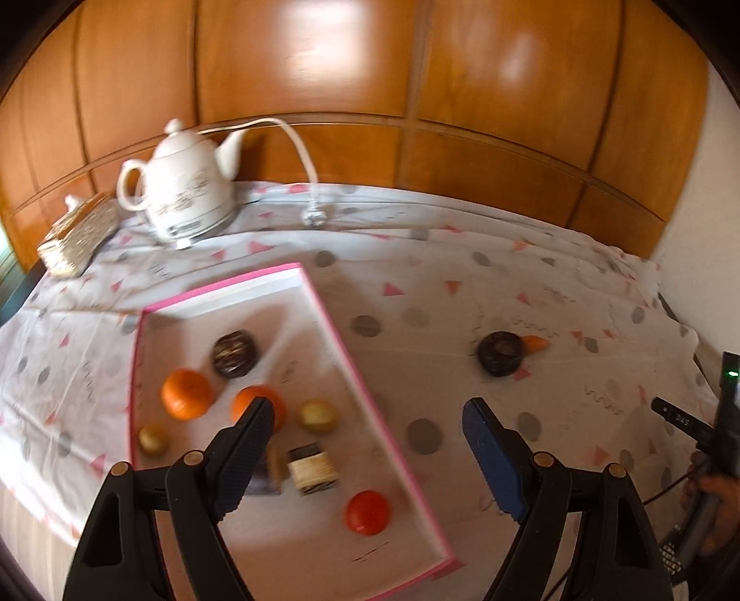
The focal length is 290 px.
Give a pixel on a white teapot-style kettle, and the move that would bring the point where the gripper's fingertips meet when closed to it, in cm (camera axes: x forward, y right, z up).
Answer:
(185, 190), offset (17.6, -25.4, 21.9)

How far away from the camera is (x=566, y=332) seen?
30.8cm

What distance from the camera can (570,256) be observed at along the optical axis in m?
0.39

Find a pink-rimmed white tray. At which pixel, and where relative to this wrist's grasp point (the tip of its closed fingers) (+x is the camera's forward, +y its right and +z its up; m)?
(308, 358), offset (0.114, -0.051, 0.003)

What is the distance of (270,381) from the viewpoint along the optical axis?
22.6 cm

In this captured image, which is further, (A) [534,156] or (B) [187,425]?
(A) [534,156]

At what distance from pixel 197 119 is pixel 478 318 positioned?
1.892 feet

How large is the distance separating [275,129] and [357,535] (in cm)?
54.6

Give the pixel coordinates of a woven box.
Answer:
[77,238]

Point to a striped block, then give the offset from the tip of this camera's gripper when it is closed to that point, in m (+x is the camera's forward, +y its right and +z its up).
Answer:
[312, 468], offset (0.023, -0.033, -0.054)

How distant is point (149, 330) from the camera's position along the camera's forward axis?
23.5 centimetres

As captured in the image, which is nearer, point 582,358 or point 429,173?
point 582,358

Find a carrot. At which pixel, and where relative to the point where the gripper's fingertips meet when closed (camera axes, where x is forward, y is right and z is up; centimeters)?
(535, 343), offset (14.0, 18.3, 1.1)

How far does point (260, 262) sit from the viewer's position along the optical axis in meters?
0.32

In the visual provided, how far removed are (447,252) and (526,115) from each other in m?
0.31

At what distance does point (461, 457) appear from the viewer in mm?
195

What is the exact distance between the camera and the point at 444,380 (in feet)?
0.81

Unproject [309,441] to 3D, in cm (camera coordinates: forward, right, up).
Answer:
(19.4, -4.3, -8.8)

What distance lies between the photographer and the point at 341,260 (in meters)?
0.35

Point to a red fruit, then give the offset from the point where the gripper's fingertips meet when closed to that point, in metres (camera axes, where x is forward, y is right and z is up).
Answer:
(368,512), offset (0.013, 0.001, -0.079)

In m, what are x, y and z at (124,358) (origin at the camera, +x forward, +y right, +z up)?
(0.223, -0.264, -0.040)

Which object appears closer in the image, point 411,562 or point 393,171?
point 411,562

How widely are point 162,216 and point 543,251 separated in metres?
0.60
